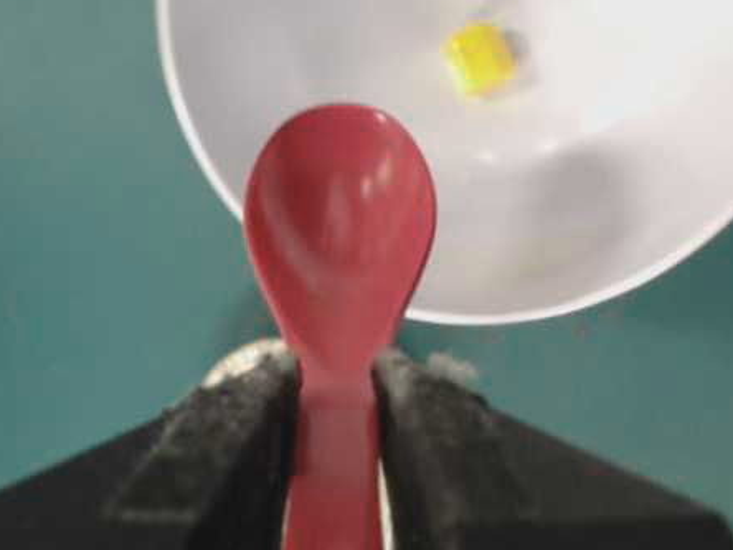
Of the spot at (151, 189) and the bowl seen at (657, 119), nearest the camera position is the bowl seen at (657, 119).
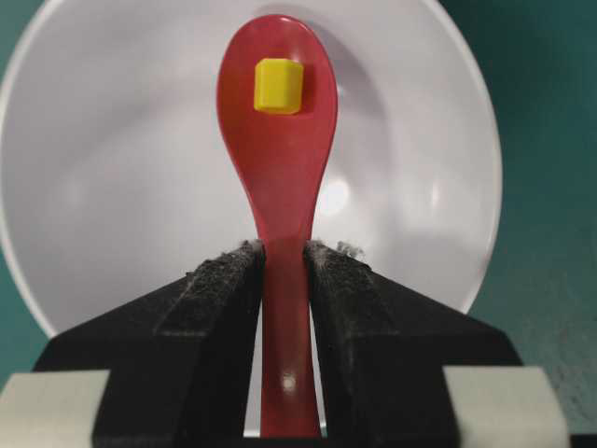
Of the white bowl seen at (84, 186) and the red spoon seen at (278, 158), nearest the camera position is the red spoon.
